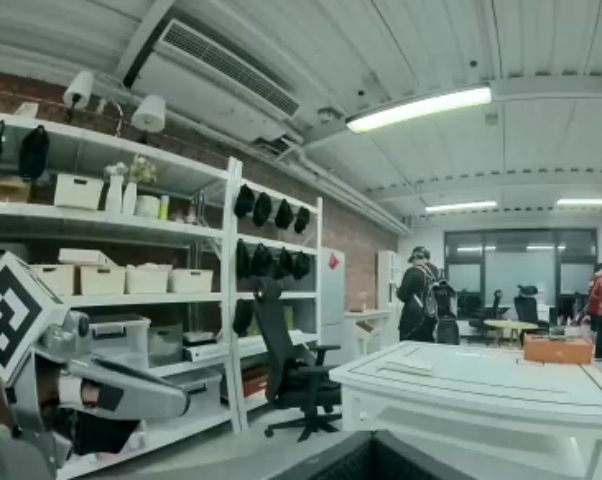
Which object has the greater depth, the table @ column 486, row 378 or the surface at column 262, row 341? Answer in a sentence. Of the two, the table @ column 486, row 378 and the surface at column 262, row 341, the farther is the surface at column 262, row 341.
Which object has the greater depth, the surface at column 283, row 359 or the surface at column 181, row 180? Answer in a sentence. Of the two, the surface at column 283, row 359 and the surface at column 181, row 180, the farther is the surface at column 181, row 180.
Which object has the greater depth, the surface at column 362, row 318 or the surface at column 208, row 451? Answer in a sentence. Of the two, the surface at column 362, row 318 and the surface at column 208, row 451, the farther is the surface at column 362, row 318.
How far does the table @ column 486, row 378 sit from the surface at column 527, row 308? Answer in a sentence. The distance separating the surface at column 527, row 308 and the table @ column 486, row 378 is roughly 2.89 metres.
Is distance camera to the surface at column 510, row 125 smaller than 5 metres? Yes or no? yes
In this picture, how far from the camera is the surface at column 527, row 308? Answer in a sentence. The range from the camera to the surface at column 527, row 308 is 2.17 metres.
